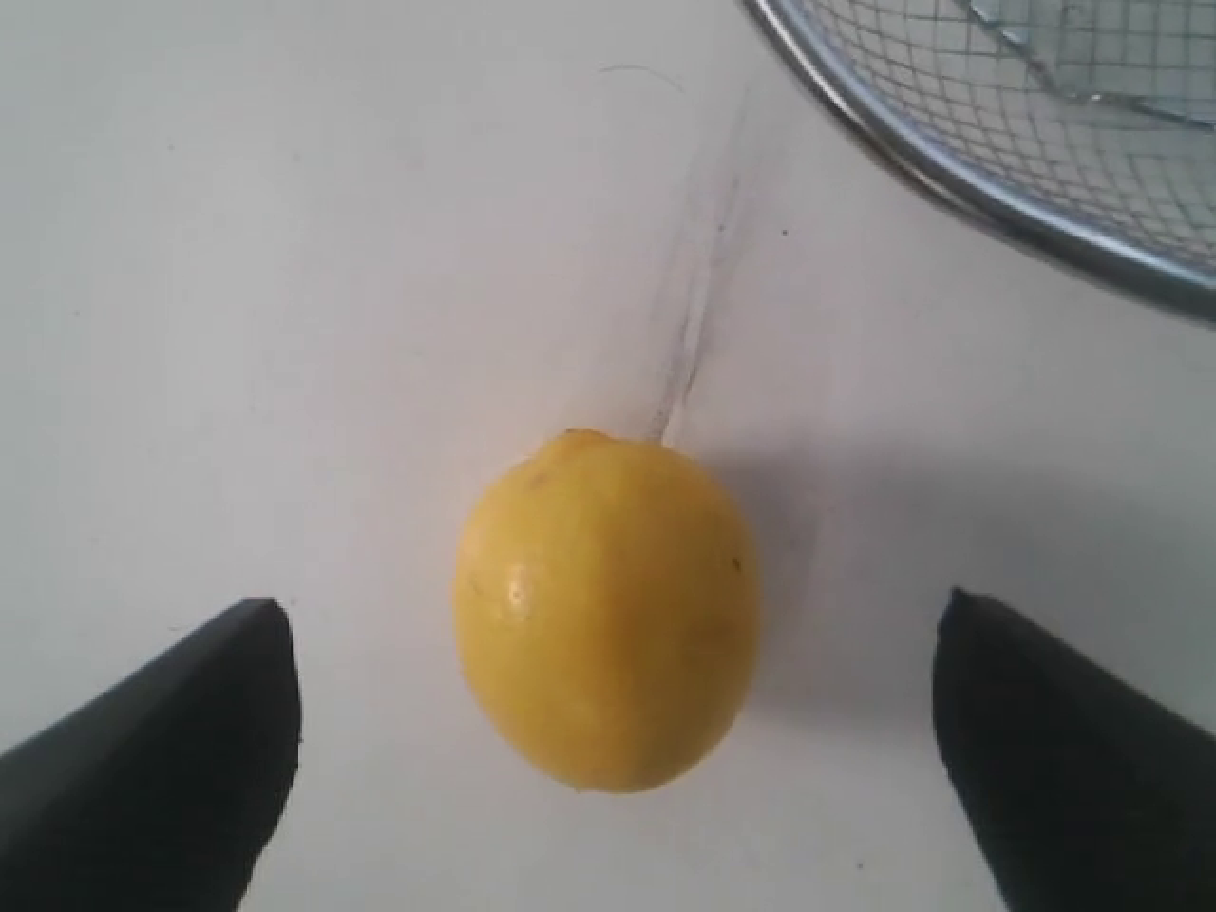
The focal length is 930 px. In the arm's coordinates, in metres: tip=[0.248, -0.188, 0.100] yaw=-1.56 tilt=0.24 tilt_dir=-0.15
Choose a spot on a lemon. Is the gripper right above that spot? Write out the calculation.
Lemon: at (610, 608)
Going straight down, the gripper lands at: (608, 590)
Gap right in the image: about 0.000 m
Gap up in the image: about -0.002 m
Image right, in the arm's axes = (cos(yaw), sin(yaw)) = (cos(-1.56), sin(-1.56)) = (0.011, -1.000)
Image up, in the arm's axes = (-sin(yaw), cos(yaw)) = (1.000, 0.011)
Move = gap right * image right + gap up * image up = 0.000 * (0.011, -1.000) + (-0.002) * (1.000, 0.011) = (-0.002, 0.000) m
Goal = tip + move = (0.248, -0.188) + (-0.002, 0.000) = (0.246, -0.188) m
Length of the move = sqrt((-0.002)^2 + 0.000^2) = 0.002 m
Lined up (within 0.02 m)? 0.002 < 0.02, so yes
